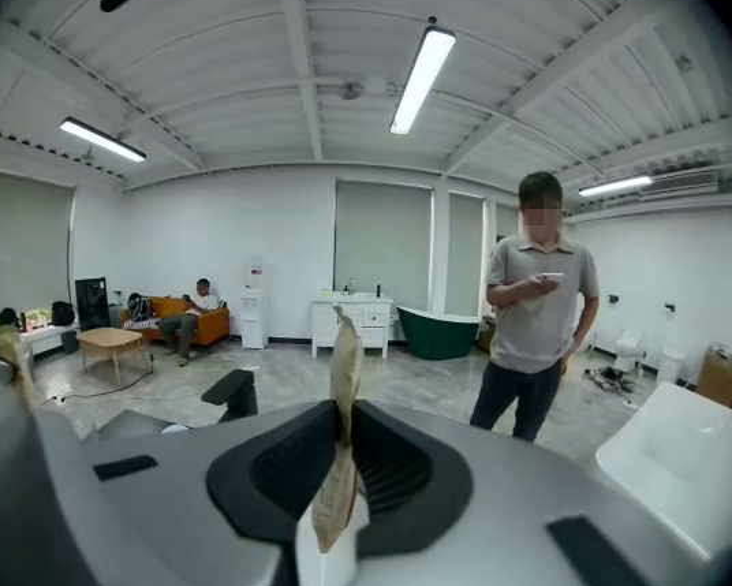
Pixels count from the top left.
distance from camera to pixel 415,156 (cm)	276
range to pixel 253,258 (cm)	258
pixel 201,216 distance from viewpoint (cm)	257
